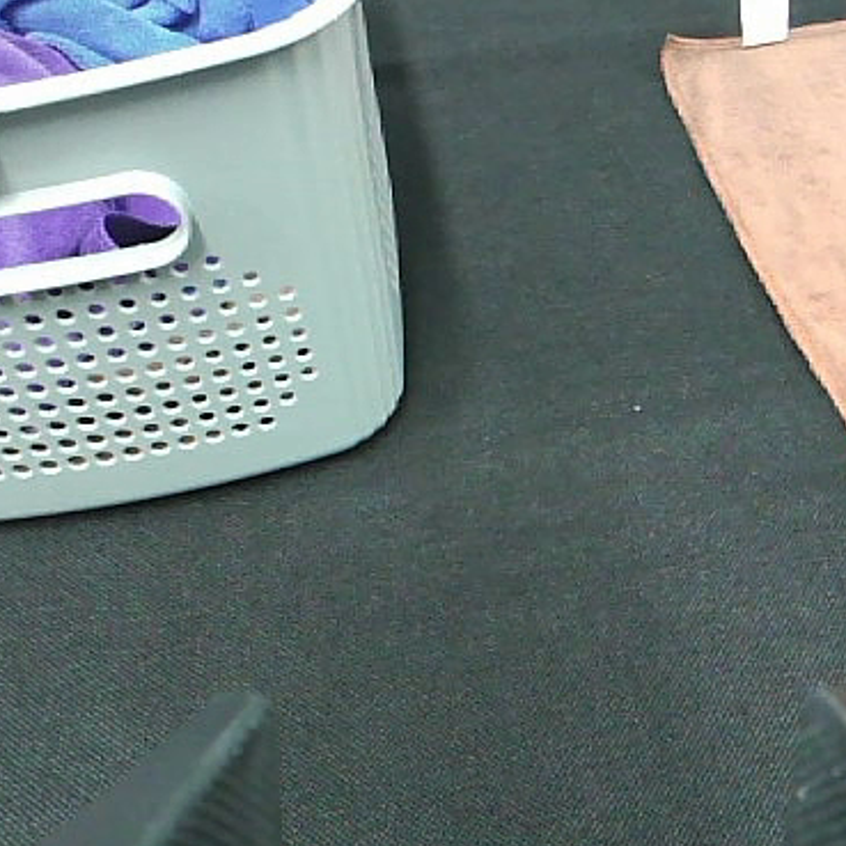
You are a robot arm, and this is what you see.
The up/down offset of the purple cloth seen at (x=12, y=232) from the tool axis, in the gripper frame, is 1.5 centimeters up.
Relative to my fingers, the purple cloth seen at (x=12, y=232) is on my left.
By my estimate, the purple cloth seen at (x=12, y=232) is 37.0 centimeters from the camera.
